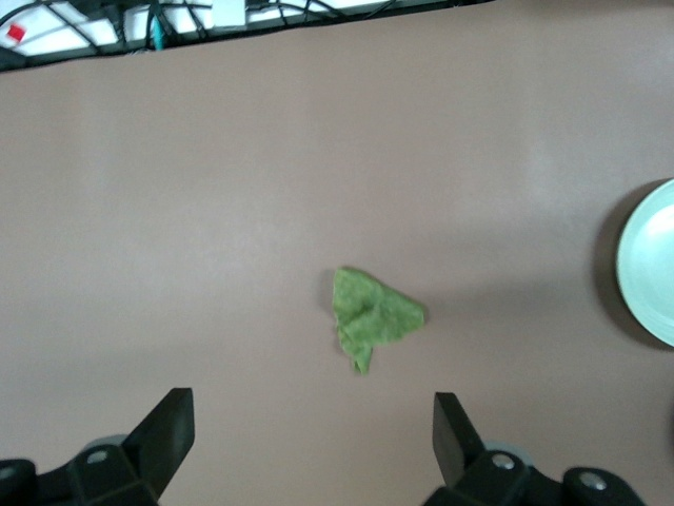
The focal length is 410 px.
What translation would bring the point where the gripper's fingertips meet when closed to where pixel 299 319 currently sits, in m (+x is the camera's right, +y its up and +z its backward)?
(-0.037, -0.010, -0.312)

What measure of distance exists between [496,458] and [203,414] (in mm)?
449

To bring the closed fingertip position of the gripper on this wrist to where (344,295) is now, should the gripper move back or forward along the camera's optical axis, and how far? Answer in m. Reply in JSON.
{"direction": "forward", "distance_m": 0.292}

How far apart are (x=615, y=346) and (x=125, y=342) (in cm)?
57.3

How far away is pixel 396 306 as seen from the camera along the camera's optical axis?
45.7 centimetres

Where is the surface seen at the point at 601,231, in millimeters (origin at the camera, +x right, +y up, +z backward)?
(299, 30, -463)

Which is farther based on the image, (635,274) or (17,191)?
(17,191)

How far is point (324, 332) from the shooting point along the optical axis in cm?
47.6

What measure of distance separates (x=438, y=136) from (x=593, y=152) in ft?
0.580

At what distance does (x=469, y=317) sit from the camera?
470mm

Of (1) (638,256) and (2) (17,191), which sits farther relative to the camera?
(2) (17,191)

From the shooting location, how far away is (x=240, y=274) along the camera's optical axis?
477mm

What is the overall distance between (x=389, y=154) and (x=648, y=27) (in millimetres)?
322

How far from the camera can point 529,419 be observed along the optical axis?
471mm

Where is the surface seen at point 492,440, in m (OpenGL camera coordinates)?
(0.177, -0.213, -0.473)

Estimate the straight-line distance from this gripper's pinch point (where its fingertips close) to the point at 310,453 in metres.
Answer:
0.359

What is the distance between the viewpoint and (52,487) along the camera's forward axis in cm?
10.0

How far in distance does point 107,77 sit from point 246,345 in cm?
35.5

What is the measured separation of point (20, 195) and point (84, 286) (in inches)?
5.23

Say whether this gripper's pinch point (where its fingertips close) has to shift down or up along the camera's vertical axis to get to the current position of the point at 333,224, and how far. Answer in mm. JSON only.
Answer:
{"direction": "up", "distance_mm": 101}

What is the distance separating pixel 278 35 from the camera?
0.470m

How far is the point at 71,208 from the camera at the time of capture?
0.482 metres

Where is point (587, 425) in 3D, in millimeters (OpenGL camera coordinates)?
(286, -195, -469)

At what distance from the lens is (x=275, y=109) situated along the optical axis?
472mm
